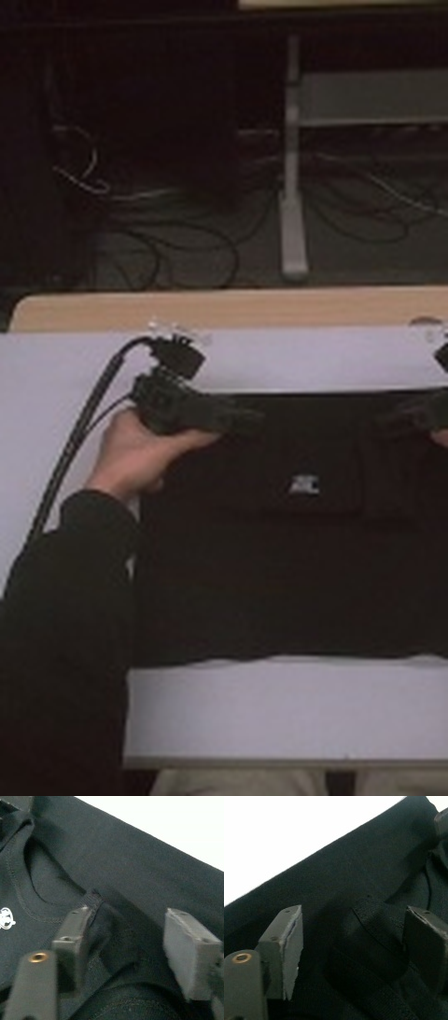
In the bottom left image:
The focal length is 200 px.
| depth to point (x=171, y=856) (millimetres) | 145 |
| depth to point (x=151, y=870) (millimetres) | 147 |
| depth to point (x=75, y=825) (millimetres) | 194 |
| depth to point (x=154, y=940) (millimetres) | 118 |
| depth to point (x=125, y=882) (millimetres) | 152 |
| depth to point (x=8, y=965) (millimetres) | 155 |
